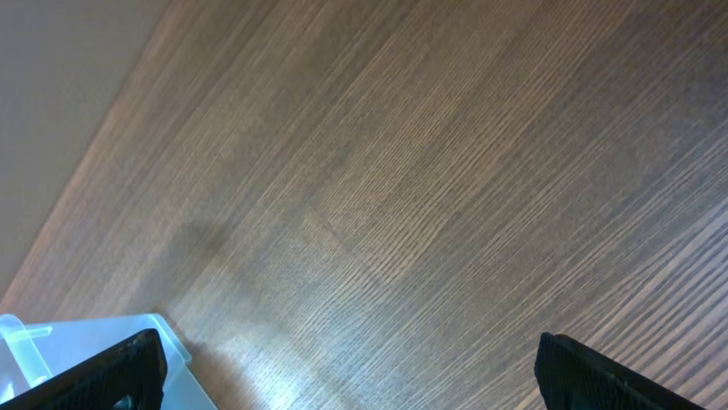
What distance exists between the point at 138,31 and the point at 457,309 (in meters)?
0.435

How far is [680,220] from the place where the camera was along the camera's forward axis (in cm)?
24.6

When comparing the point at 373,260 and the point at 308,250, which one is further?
the point at 308,250

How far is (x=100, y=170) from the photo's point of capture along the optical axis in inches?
17.57

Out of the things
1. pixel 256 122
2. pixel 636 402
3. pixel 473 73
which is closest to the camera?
pixel 636 402

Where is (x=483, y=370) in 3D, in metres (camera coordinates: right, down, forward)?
(0.086, 0.120, 0.281)

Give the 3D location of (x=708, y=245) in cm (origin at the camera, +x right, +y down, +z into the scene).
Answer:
(21.2, 2.5, 24.0)

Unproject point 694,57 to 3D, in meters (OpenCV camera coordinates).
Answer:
(0.211, -0.094, 0.249)

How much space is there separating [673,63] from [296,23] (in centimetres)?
29.5

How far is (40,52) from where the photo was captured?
0.373 m

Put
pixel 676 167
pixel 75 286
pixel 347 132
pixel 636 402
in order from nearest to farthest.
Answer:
1. pixel 636 402
2. pixel 676 167
3. pixel 347 132
4. pixel 75 286

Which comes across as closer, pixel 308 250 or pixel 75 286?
pixel 308 250

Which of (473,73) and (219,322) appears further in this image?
(219,322)

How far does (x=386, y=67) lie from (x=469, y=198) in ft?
0.423

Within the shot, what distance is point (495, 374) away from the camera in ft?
0.912

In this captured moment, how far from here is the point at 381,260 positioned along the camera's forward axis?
31.5cm

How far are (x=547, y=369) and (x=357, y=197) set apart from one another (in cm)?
24.3

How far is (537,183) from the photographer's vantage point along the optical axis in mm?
277

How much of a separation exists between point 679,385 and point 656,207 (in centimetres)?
11.1

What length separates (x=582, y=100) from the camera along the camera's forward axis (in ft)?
0.886

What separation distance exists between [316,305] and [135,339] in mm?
257

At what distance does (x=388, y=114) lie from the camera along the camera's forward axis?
0.321 meters

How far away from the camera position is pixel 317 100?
1.136 feet
